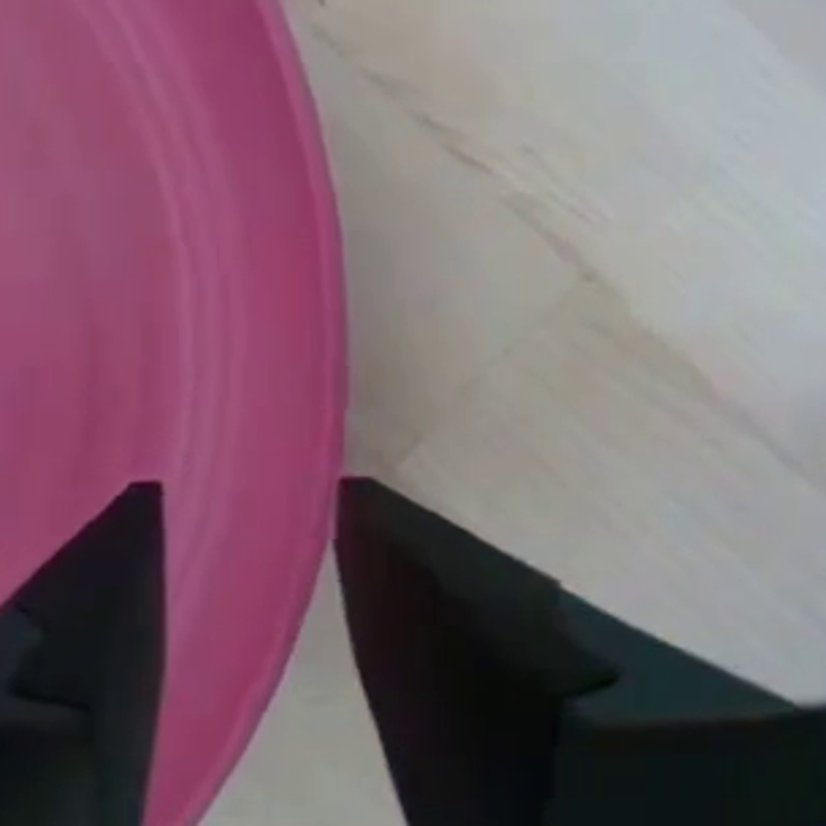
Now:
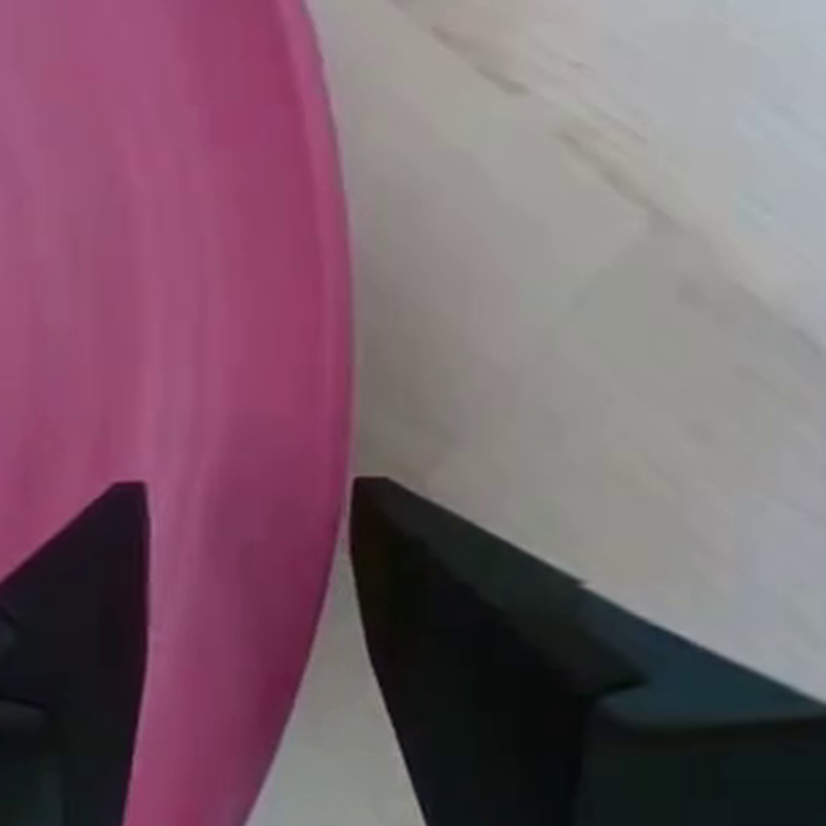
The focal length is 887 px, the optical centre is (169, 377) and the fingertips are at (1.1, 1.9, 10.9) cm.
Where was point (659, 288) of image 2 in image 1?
[585, 328]
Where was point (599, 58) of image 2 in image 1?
[544, 145]
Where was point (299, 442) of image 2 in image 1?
[302, 439]
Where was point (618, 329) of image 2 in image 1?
[552, 358]
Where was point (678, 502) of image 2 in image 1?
[593, 495]
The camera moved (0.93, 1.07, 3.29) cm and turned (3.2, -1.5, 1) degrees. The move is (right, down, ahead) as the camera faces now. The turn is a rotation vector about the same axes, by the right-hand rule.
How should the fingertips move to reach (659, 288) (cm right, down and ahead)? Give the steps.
Match in image 1: (585, 328)
Lens distortion: small
Without the rotation = (585, 328) rotated by (-3.2, 1.5, -1) degrees = (612, 370)
Parallax in y = 370 - 288 = 82 px
Pixels from centre = 370 - 377 = -7 px
Depth = (focal length * move down - pixels from centre * move ahead) / parallax = (887 * 1.07 - (-7) * 3.29) / 82 = (949.09 - (-23.03)) / 82 = 972.12 / 82 = 11.9 cm
Right of the camera = (x - centre x) * depth / focal length = (659 - 169) * 11.9 / 887 = 6.6 cm
Down from the camera = (y - centre y) * depth / focal length = (288 - 377) * 11.9 / 887 = -1.2 cm
Offset = (right, down, depth) - fingertips = (6.6, -1.2, 11.9) - (1.1, 1.9, 10.9) = (5.5, -3.1, 1.0) cm
If I closed now, would that point be between the fingertips? no
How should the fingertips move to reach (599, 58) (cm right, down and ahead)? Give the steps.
Match in image 1: (544, 145)
Lens distortion: small
Without the rotation = (544, 145) rotated by (-3.2, 1.5, -1) degrees = (563, 188)
Parallax in y = 188 - 58 = 130 px
Pixels from centre = 188 - 377 = -189 px
Depth = (focal length * move down - pixels from centre * move ahead) / parallax = (887 * 1.07 - (-189) * 3.29) / 130 = (949.09 - (-621.81)) / 130 = 1570.9 / 130 = 12.1 cm
Right of the camera = (x - centre x) * depth / focal length = (599 - 169) * 12.1 / 887 = 5.9 cm
Down from the camera = (y - centre y) * depth / focal length = (58 - 377) * 12.1 / 887 = -4.4 cm
Offset = (right, down, depth) - fingertips = (5.9, -4.4, 12.1) - (1.1, 1.9, 10.9) = (4.8, -6.3, 1.2) cm
If I closed now, would that point be between the fingertips? no
